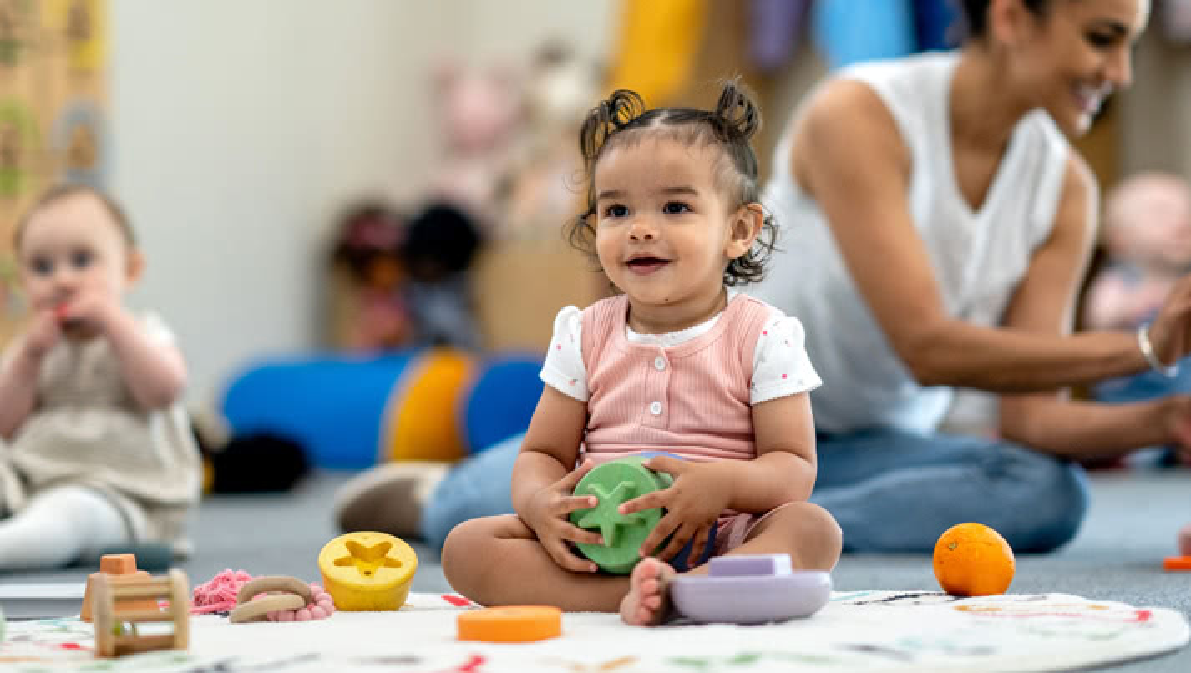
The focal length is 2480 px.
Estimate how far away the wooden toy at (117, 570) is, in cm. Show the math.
Edges: (81, 602), (156, 602)
True size: about 6.5 cm
Size in pixels = 156 - 81 = 75 px
Distance = focal length * true size / size in pixels = 2480 * 6.5 / 75 = 214.9 cm
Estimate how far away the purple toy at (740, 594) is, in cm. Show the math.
Edges: (669, 592), (832, 586)
True size: about 13.2 cm
Size in pixels = sqrt((832 - 669)^2 + (592 - 586)^2) = 163 px
Distance = focal length * true size / size in pixels = 2480 * 13.2 / 163 = 200.8 cm
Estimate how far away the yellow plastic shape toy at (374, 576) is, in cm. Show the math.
Edges: (318, 568), (417, 568)
True size: about 8.9 cm
Size in pixels = 417 - 318 = 99 px
Distance = focal length * true size / size in pixels = 2480 * 8.9 / 99 = 222.9 cm
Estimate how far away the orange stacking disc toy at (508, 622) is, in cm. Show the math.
Edges: (455, 624), (562, 624)
True size: about 8.4 cm
Size in pixels = 562 - 455 = 107 px
Distance = focal length * true size / size in pixels = 2480 * 8.4 / 107 = 194.7 cm
